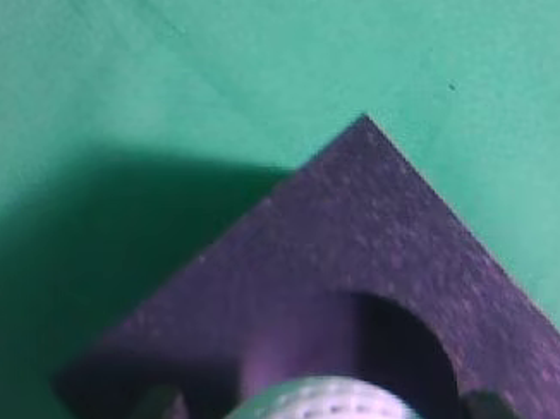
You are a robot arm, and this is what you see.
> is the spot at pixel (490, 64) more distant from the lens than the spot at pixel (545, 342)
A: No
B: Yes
B: Yes
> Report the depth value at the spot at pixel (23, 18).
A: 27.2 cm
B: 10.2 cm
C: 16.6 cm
A: 27.2 cm
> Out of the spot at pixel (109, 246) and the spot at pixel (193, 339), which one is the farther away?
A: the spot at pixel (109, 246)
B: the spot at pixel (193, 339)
A: the spot at pixel (109, 246)
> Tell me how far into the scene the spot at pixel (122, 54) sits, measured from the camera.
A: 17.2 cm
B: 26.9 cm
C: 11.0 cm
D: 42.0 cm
B: 26.9 cm
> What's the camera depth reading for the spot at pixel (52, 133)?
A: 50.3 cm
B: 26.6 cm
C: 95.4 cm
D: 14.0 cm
B: 26.6 cm
